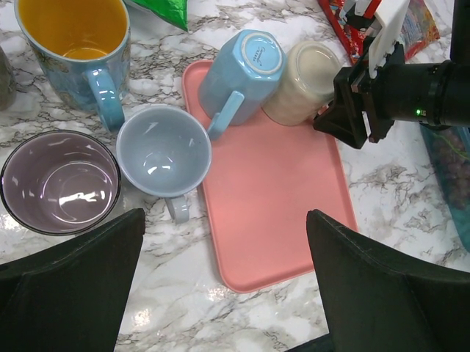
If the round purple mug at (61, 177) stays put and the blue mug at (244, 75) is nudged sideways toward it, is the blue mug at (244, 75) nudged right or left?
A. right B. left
B. left
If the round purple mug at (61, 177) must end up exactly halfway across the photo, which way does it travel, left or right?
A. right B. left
A. right
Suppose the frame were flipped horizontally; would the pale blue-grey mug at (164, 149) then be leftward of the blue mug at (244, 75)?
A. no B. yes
A. no
